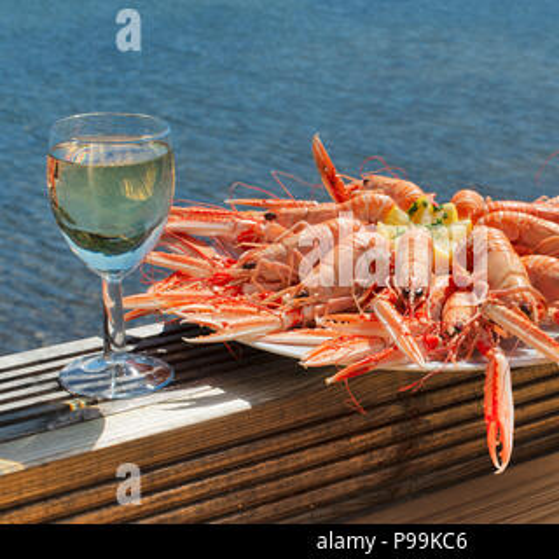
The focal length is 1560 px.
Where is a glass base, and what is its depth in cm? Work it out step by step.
Pixel: (116, 376)
Opposite edges: (60, 378), (173, 372)
Apparent size = sqrt((173 - 60)^2 + (378 - 372)^2) = 113 px
Physical size ≈ 6.9 cm
Distance = focal length * physical size / apparent size = 1560 * 6.9 / 113 = 95.3 cm
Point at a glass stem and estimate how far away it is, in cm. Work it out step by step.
Pixel: (112, 317)
Opposite edges: (110, 276), (114, 351)
Apparent size = sqrt((114 - 110)^2 + (351 - 276)^2) = 75 px
Physical size ≈ 4.5 cm
Distance = focal length * physical size / apparent size = 1560 * 4.5 / 75 = 93.6 cm
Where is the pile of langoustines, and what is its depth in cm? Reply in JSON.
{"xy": [434, 283], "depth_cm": 103.7}
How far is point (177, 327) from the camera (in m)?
1.042
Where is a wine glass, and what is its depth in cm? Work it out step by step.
Pixel: (110, 229)
Opposite edges: (107, 114), (114, 397)
Apparent size = sqrt((114 - 107)^2 + (397 - 114)^2) = 283 px
Physical size ≈ 16.2 cm
Distance = focal length * physical size / apparent size = 1560 * 16.2 / 283 = 89.3 cm
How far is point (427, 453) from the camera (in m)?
1.042
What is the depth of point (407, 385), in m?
1.017
